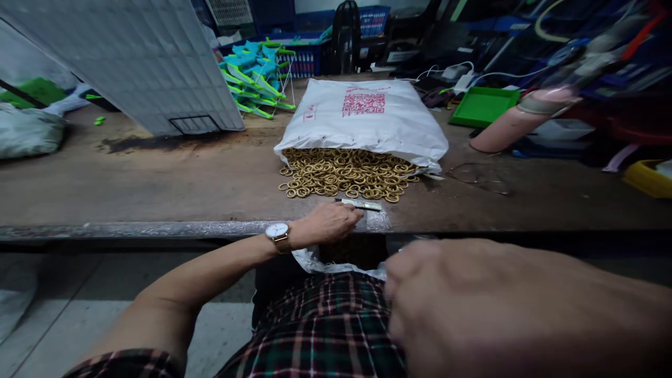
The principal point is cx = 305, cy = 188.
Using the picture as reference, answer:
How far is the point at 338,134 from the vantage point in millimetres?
402

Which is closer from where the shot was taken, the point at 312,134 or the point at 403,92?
the point at 312,134

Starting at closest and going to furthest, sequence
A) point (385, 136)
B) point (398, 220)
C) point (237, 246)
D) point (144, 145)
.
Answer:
1. point (237, 246)
2. point (398, 220)
3. point (385, 136)
4. point (144, 145)

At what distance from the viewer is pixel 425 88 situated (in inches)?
28.74

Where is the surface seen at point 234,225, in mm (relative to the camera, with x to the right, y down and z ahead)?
(-166, 114, 381)

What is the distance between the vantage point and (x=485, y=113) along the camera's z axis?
0.574 m

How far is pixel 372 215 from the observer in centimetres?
36.8

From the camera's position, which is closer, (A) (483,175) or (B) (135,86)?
(A) (483,175)

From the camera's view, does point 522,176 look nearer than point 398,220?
No

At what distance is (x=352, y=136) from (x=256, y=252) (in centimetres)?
37.8

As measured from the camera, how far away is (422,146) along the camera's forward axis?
1.372 feet

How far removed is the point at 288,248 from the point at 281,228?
1.41 inches

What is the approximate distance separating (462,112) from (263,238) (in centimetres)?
81.4

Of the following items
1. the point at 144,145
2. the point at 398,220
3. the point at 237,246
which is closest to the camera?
the point at 237,246

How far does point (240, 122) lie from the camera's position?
0.601 m

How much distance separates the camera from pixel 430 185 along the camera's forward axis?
412mm

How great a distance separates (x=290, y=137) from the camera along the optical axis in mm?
425

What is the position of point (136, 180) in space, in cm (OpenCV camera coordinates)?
(-52.1, -3.3, 50.2)

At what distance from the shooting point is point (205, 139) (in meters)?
0.627

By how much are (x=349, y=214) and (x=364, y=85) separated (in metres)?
0.928

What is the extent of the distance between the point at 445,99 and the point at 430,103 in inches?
2.16

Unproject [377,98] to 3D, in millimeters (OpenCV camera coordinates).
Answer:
(251, -415, 570)

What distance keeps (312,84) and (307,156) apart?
2.240 ft
